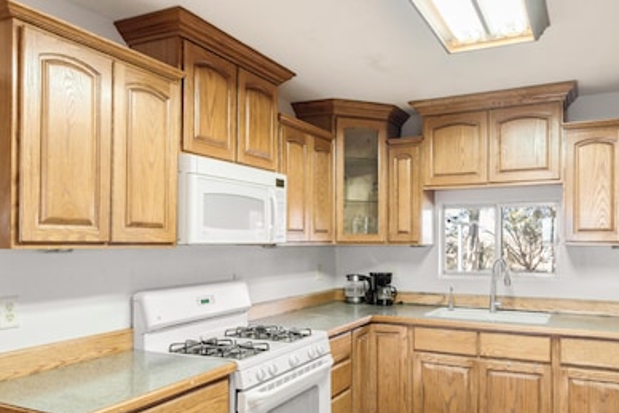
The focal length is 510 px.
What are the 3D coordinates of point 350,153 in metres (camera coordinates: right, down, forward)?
(0.30, -0.37, 3.68)

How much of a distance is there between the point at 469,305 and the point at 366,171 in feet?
4.08

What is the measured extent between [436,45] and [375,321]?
5.84 ft

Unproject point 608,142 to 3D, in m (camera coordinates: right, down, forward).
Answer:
(1.81, -0.39, 2.96)

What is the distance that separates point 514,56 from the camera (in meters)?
2.62

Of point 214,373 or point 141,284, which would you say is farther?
point 141,284

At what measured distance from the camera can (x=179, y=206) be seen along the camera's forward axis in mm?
2319

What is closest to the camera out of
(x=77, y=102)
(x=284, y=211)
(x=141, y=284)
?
(x=77, y=102)

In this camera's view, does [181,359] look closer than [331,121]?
Yes

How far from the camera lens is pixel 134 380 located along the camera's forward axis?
1.88 m

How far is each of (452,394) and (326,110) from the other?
2.08m

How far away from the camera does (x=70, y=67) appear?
6.21 feet

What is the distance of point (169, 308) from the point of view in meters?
2.49

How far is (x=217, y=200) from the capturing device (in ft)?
8.04

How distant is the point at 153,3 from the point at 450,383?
261 cm

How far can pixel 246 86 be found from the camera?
8.99 ft

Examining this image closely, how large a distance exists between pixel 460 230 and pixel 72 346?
268 centimetres

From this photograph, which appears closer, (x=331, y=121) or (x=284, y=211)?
(x=284, y=211)

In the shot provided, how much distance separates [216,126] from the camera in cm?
252

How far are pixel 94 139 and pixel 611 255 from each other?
3.08 m

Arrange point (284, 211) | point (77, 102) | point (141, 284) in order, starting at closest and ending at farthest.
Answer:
point (77, 102), point (141, 284), point (284, 211)

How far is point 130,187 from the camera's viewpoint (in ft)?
6.85

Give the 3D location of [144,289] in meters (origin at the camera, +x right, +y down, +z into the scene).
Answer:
(-0.78, 0.40, 2.50)
